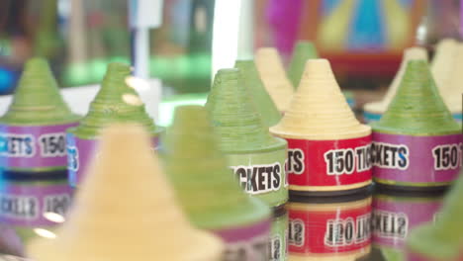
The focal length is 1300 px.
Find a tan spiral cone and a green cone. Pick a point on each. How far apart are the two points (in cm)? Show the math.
Tan spiral cone: pixel (320, 109), depth ~ 71.0 cm
Green cone: pixel (246, 136), depth ~ 65.2 cm
Offset across the image ~ 4.3 cm
Depth offset = 71.0 - 65.2 = 5.8 cm
Straight-line distance = sqrt(offset across the image**2 + depth offset**2) = sqrt(4.3**2 + 5.8**2) = 7.2 cm
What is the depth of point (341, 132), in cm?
70.0
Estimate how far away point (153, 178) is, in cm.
46.5
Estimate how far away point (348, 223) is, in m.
0.68
